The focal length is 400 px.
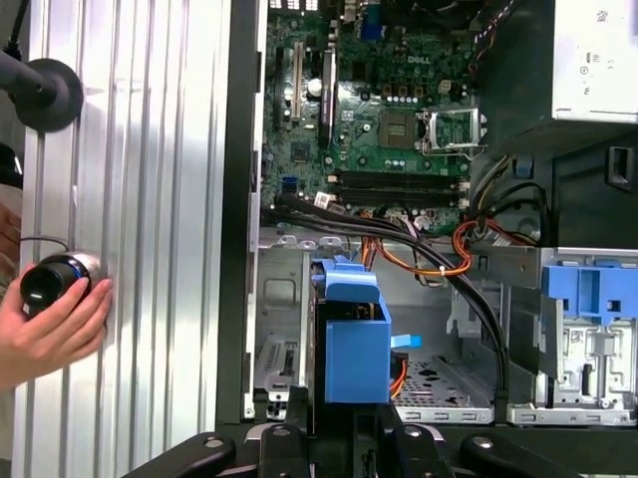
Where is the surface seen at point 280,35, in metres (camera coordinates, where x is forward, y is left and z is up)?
(0.446, 0.044, 0.237)

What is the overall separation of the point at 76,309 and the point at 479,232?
1.447ft

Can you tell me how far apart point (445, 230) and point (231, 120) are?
0.906 ft

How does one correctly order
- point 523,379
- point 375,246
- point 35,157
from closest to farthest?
point 523,379, point 375,246, point 35,157

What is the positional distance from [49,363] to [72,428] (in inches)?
3.95

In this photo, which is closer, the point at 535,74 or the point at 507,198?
the point at 535,74

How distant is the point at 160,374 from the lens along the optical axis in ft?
1.509

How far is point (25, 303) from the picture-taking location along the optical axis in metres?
0.401

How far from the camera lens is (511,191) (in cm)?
42.9

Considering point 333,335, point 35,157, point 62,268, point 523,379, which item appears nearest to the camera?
point 333,335

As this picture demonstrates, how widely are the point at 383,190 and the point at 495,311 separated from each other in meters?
0.173

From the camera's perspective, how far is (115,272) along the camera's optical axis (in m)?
0.457

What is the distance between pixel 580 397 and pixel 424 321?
0.181 m

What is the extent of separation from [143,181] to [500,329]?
40.9 centimetres

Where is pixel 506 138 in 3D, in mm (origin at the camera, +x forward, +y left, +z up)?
(387, -186, 104)

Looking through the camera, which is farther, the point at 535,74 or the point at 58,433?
the point at 58,433

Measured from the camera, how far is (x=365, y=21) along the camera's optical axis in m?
0.436

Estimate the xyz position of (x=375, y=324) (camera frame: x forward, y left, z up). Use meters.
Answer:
(0.119, -0.017, -0.024)

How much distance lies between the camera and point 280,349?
0.438m

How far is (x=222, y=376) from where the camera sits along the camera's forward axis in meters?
0.288

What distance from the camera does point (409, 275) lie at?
0.470 m

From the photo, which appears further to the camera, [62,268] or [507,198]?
[507,198]

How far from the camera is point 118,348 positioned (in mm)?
459
